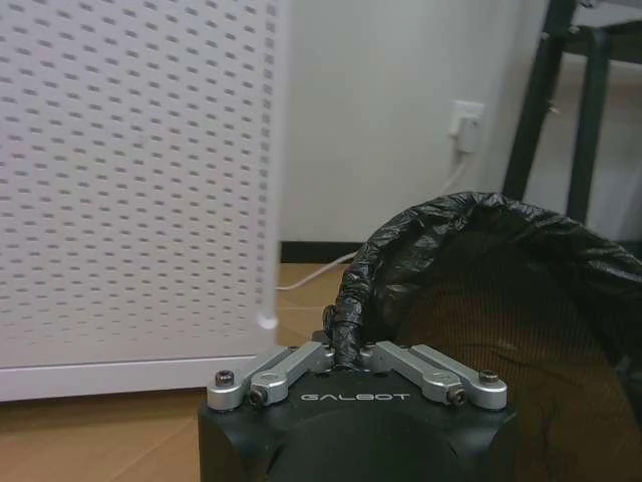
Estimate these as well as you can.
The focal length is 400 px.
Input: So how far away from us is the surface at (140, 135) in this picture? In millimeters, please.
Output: 376 mm
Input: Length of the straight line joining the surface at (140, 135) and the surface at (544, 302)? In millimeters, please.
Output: 365 mm
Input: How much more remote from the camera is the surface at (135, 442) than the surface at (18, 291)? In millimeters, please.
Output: 75 mm
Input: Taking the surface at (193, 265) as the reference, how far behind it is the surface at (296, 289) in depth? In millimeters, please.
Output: 466 mm
